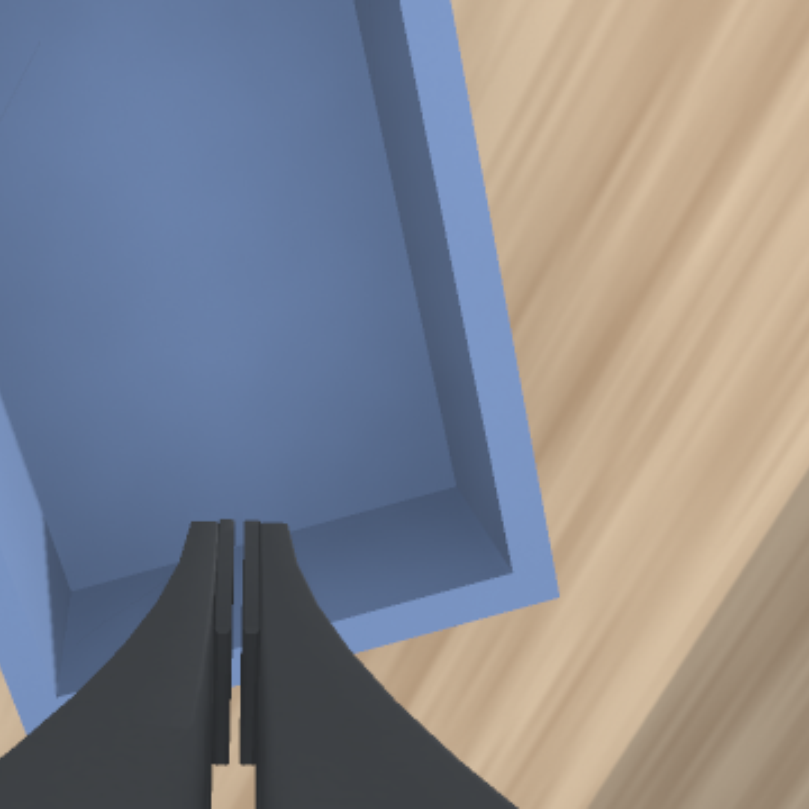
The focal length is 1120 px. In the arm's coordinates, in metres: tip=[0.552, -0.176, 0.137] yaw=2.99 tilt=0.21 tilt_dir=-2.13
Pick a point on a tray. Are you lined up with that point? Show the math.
Tray: pixel (176, 302)
Where the gripper would land: (197, 327)
Error right in the picture ≈ -0.004 m
Error up in the picture ≈ 0.004 m
Picture right, in the arm's axes = (cos(yaw), sin(yaw)) = (cos(2.99), sin(2.99)) = (-0.989, 0.151)
Picture up, in the arm's axes = (-sin(yaw), cos(yaw)) = (-0.151, -0.989)
Move = error right × picture right + error up × picture up = -0.004 × (-0.989, 0.151) + 0.004 × (-0.151, -0.989) = (0.003, -0.005) m
New position = tip + move = (0.552, -0.176) + (0.003, -0.005) = (0.555, -0.181) m
Distance to move = √(0.003² + (-0.005)²) = 0.006 m
Lined up (within 0.02 m)? 0.006 < 0.02, so yes
